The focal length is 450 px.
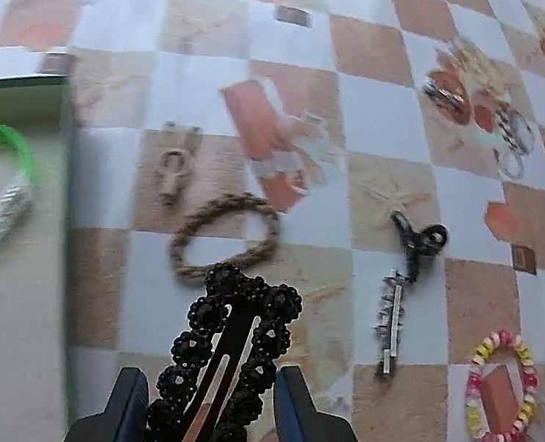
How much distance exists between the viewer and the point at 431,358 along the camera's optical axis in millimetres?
249

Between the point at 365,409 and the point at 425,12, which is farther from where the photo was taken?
the point at 425,12

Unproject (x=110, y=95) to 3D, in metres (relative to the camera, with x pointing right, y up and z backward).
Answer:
(-0.101, 0.082, -0.269)

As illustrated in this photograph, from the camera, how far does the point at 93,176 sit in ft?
0.809

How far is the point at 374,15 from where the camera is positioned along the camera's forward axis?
1.152 ft

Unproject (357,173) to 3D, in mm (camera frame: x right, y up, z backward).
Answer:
(55, 30, -284)

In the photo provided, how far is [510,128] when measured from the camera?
1.105 ft

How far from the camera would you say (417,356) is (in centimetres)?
24.8

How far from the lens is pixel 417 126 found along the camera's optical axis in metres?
0.312

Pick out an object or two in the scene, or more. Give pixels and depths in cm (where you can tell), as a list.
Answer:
- braided brown hair tie [225, 240]
- silver clip [390, 328]: 24.7 cm
- black beaded hair clip [223, 386]: 11.4 cm
- beige clip [175, 170]: 25.8 cm
- beaded bracelet [502, 397]

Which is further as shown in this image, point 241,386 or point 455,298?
point 455,298

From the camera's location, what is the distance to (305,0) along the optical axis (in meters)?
0.340

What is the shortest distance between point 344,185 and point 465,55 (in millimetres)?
198

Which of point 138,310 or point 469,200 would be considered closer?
point 138,310

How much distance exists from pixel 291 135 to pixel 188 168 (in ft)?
0.232

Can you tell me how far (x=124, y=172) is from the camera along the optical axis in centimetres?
25.2

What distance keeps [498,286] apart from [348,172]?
5.04 inches

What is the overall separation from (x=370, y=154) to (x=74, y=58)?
0.209 meters
